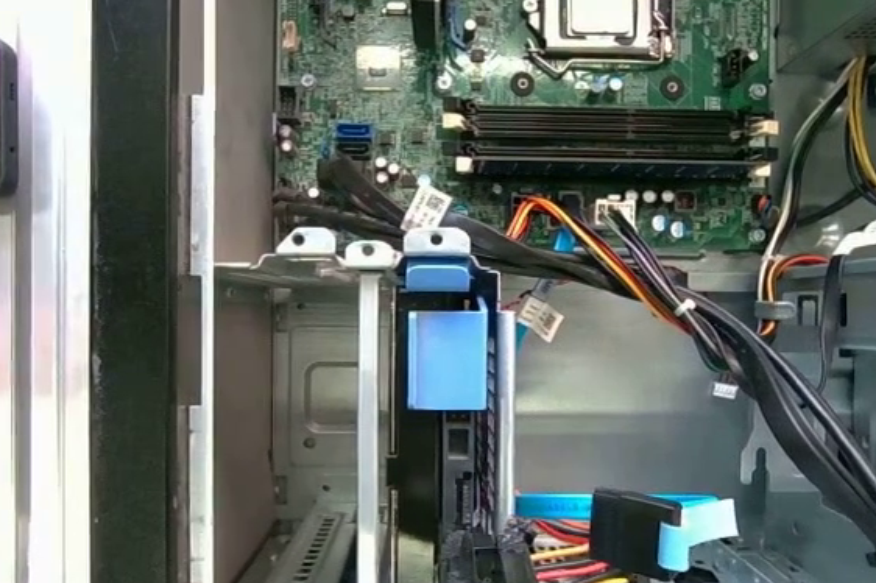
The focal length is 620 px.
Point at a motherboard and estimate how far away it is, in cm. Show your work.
Location: (588, 72)
Edges: (278, 95), (769, 95)
Size in pixels = 769 - 278 = 491 px
Actual size ≈ 24.4 cm
Distance = focal length * actual size / size in pixels = 620 * 24.4 / 491 = 30.8 cm
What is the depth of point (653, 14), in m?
0.304
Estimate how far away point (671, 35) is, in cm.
30.5
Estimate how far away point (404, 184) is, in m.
0.301
